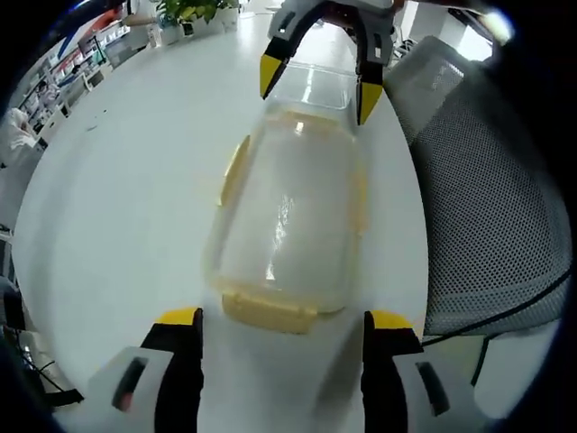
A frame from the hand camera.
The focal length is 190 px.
Q1. In the actual world, the container at [290, 216] is how far from the point at [409, 319], in cm? Tell me briefly.
A1. The distance is about 13.7 cm.

Q2. Give me the depth of the container at [290, 216]. Use cm. Tell me briefly.
A2. That's 15.0 cm.

Q3. From the camera's point of view, which is nearer: the point at [348, 206] or the point at [343, 290]? Tell me briefly.
A3. I'd say the point at [343, 290].

Q4. Tell me how far into the scene the point at [181, 103] sits, measured from the camera. Use cm. Tell me briefly.
A4. Roughly 20.9 cm from the viewpoint.

Q5. How far is it from the point at [343, 290] over to the point at [347, 327], in cm? Tell me briefly.
A5. Close to 2.9 cm.

Q6. Could you estimate how far the point at [347, 327] is from the camera, in cm? Tell me briefly.
A6. 12.1 cm.

Q7. If I'm looking through this camera, how far away is the point at [219, 68], in cm? Tell me briefly.
A7. 25.5 cm, roughly.

Q8. What's the distance from my viewpoint to the point at [325, 177], in cm? Tell me briefly.
A8. Roughly 16.5 cm from the viewpoint.

